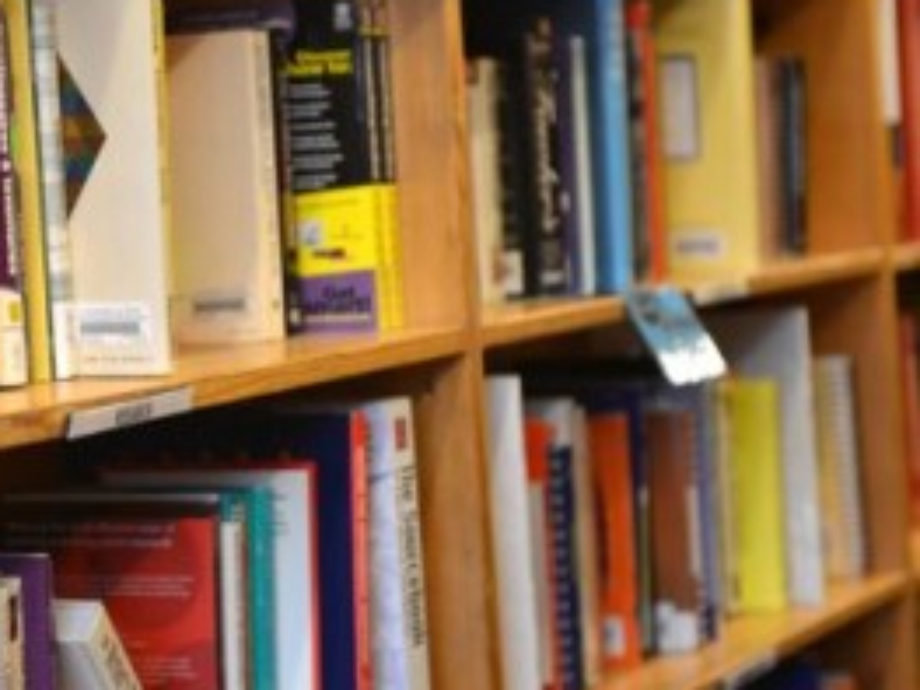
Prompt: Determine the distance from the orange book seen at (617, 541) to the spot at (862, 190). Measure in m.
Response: ~0.52 metres

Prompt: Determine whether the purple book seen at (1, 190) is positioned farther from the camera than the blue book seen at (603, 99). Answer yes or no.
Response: No.

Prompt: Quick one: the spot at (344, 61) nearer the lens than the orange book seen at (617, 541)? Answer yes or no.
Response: Yes.

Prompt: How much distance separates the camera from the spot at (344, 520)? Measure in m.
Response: Around 2.55 metres.

